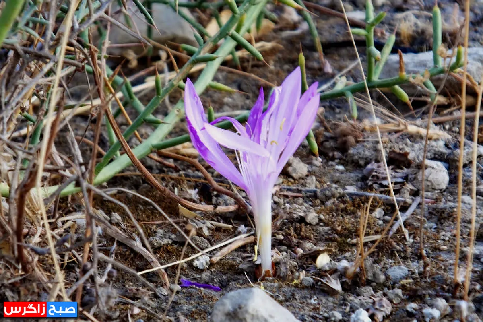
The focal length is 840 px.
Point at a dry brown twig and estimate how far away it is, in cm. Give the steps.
Location: (150, 176)
Endpoints: (106, 111), (226, 211)
Size in the image = √((226 - 106)² + (211 - 111)²) = 156 px
Real size ≈ 8.5 cm
Depth = focal length · real size / size in the image = 840 · 8.5 / 156 = 45.8 cm
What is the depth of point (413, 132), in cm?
57.4
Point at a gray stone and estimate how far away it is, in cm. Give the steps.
Location: (433, 176)
Endpoints: (412, 184), (447, 171)
Size in the image = √((447 - 412)² + (184 - 171)²) = 37 px
Real size ≈ 2.3 cm
Depth = focal length · real size / size in the image = 840 · 2.3 / 37 = 52.2 cm
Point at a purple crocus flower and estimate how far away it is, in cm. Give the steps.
Location: (256, 145)
Endpoints: (263, 91), (263, 275)
Size in the image = 275 - 91 = 184 px
Real size ≈ 9.1 cm
Depth = focal length · real size / size in the image = 840 · 9.1 / 184 = 41.5 cm
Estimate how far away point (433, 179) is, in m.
0.516
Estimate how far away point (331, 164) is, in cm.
56.0
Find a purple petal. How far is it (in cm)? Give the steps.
Location: (205, 139)
Endpoints: (186, 80), (243, 189)
Size in the image = √((243 - 186)² + (189 - 80)²) = 123 px
Real size ≈ 6.0 cm
Depth = focal length · real size / size in the image = 840 · 6.0 / 123 = 41.0 cm
